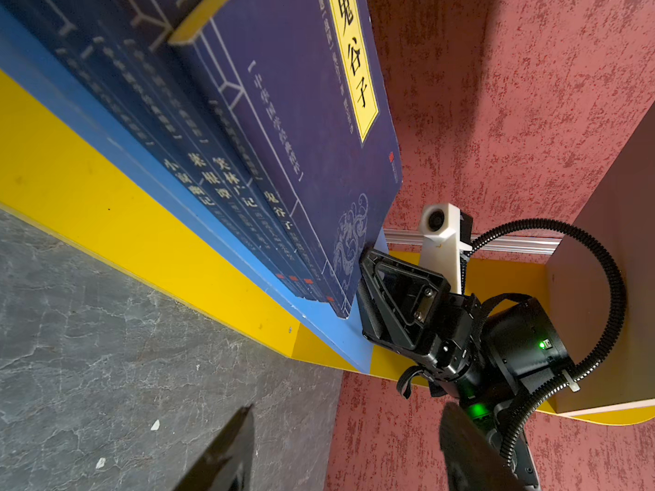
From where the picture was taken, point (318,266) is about 17.3 cm away.
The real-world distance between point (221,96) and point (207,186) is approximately 4.4 cm.
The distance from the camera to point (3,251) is 19.5 cm.
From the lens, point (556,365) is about 27.6 cm away.
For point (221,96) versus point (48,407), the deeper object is point (48,407).
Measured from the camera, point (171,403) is 31.8 cm away.
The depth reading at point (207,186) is 12.9 cm.
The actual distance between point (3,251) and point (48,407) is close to 10.2 cm.
